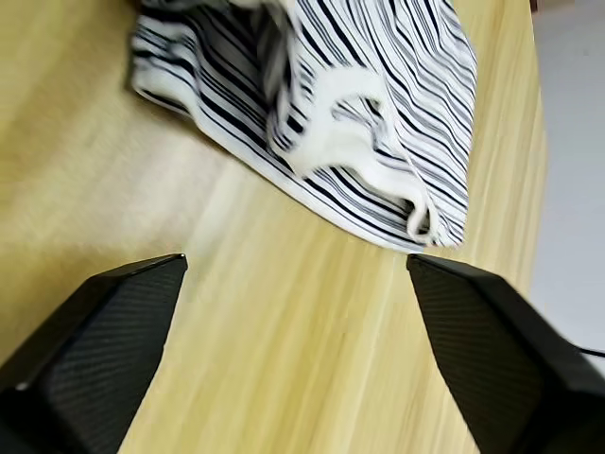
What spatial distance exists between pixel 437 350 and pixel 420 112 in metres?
0.203

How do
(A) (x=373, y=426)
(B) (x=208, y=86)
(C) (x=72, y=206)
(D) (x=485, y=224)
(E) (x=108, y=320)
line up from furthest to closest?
(D) (x=485, y=224)
(A) (x=373, y=426)
(B) (x=208, y=86)
(C) (x=72, y=206)
(E) (x=108, y=320)

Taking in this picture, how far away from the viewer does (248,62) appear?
119mm

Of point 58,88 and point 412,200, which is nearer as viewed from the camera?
point 58,88

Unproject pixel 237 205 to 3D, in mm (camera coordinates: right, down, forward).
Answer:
(-27, -16, 122)

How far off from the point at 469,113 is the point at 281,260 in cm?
28.3

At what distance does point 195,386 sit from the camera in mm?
113

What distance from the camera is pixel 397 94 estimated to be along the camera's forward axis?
0.665 feet

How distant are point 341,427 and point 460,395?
0.438 ft

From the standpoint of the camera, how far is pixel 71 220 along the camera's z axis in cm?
8.3

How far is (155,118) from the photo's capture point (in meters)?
0.100

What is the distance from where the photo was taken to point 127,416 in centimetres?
7.0

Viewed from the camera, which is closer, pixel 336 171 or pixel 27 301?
pixel 27 301

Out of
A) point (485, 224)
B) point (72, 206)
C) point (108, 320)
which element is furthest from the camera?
point (485, 224)

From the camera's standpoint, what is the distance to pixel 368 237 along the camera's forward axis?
0.621ft

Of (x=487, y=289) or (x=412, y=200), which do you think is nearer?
(x=487, y=289)

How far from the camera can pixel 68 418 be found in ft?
0.168

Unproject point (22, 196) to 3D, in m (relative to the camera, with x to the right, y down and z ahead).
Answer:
(-0.073, -0.013, 0.074)

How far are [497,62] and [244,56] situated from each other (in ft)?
1.332

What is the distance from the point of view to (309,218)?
155 millimetres

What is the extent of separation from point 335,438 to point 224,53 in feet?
0.690

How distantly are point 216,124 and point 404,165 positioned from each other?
13.5cm

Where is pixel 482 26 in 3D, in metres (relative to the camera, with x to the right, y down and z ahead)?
(0.209, -0.251, 0.327)
